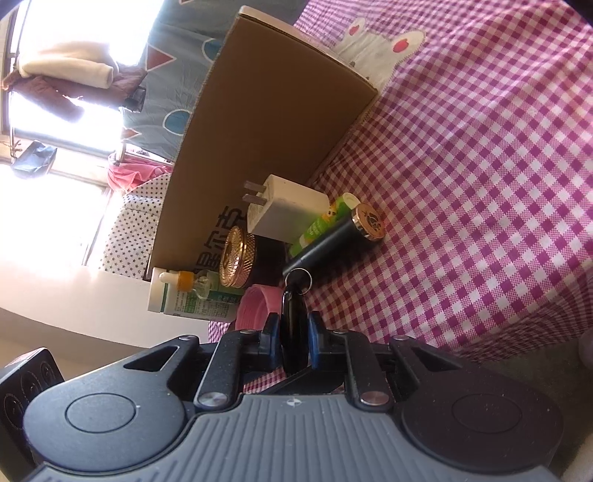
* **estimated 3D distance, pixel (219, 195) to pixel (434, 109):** 17.6 centimeters
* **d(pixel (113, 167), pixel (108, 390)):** 211.4 centimeters
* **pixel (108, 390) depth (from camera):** 5.1 centimeters
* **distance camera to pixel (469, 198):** 10.2 centimeters
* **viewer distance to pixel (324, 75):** 15.4 centimeters
